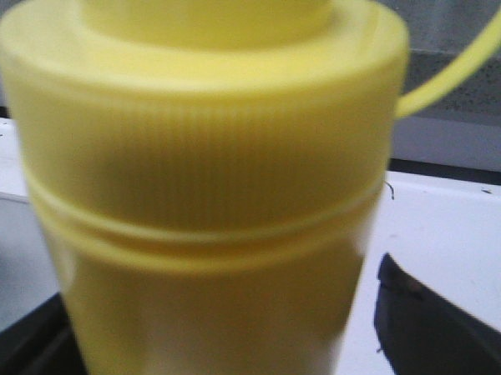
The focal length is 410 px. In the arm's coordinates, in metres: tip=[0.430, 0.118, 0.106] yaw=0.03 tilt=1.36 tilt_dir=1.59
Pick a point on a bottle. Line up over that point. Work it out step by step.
Bottle: at (204, 137)
Spot straight below the gripper: (241, 302)
Offset right in the image ≈ -0.011 m
Offset up in the image ≈ 0.035 m
Image right, in the arm's axes = (cos(yaw), sin(yaw)) = (cos(0.03), sin(0.03)) = (1.000, 0.030)
Image up, in the arm's axes = (-sin(yaw), cos(yaw)) = (-0.030, 1.000)
Move = offset right · image right + offset up · image up = -0.011 · (1.000, 0.030) + 0.035 · (-0.030, 1.000) = (-0.012, 0.035) m
Target = tip + move = (0.430, 0.118) + (-0.012, 0.035) = (0.418, 0.153) m
Length of the move = √((-0.012)² + 0.035²) = 0.037 m
Lined up already (within 0.02 m)? 0.037 ≥ 0.02, so no
